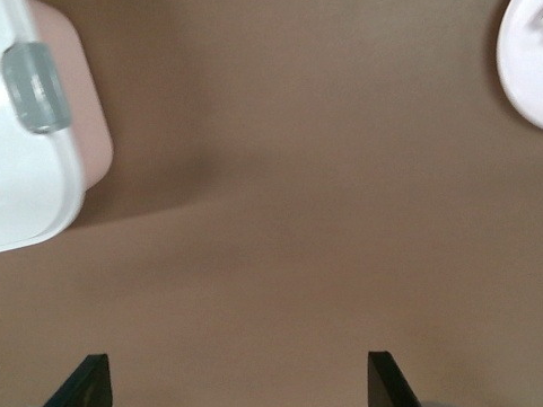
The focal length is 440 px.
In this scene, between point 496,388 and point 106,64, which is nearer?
point 106,64

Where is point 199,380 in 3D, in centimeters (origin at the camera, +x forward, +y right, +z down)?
(57.4, -9.5, 23.4)

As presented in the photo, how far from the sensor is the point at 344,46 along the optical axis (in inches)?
17.77

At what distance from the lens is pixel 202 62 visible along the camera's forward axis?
0.463m

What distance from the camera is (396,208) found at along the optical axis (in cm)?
49.6

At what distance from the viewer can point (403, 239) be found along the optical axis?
19.90 inches

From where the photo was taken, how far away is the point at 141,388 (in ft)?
1.910

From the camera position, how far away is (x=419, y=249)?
508 millimetres

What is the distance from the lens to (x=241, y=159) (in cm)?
49.0

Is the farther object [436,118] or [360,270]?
[360,270]

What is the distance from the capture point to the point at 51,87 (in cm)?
33.4

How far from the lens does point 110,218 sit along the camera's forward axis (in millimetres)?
518

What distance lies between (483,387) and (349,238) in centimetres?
26.8

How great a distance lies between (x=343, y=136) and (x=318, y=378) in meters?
0.311

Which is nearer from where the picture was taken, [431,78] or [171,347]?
[431,78]

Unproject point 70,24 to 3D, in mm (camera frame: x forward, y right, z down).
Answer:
(445, -207, -185)

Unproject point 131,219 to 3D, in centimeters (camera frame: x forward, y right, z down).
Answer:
(51.7, -16.6, 1.9)

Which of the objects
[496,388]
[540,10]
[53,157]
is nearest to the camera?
[53,157]

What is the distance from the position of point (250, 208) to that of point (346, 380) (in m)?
0.260

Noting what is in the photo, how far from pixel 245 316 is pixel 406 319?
198 mm

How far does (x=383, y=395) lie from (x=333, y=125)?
376 millimetres

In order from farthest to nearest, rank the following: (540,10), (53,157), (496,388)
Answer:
(496,388), (540,10), (53,157)

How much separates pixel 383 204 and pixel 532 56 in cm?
21.1
